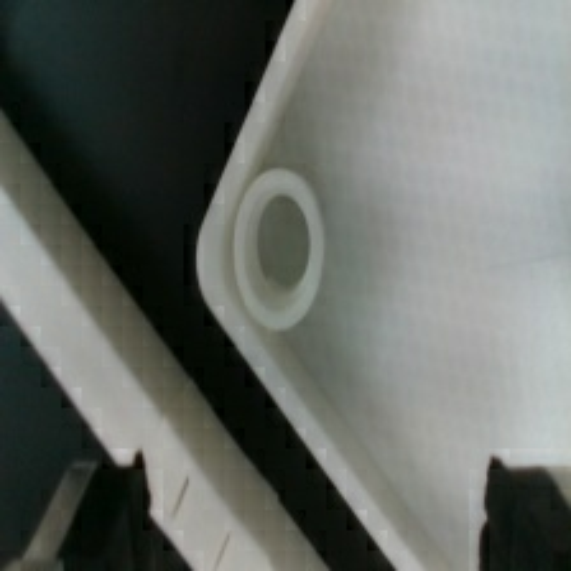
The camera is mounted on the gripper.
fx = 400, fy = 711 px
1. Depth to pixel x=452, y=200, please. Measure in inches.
roughly 6.4 inches
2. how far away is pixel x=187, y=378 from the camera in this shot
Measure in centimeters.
roughly 18.2 centimeters
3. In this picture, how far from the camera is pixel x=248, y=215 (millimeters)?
roughly 153 millimeters
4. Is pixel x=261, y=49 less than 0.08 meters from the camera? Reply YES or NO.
NO
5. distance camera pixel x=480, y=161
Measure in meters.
roughly 0.161 meters
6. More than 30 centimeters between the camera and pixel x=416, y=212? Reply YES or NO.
NO
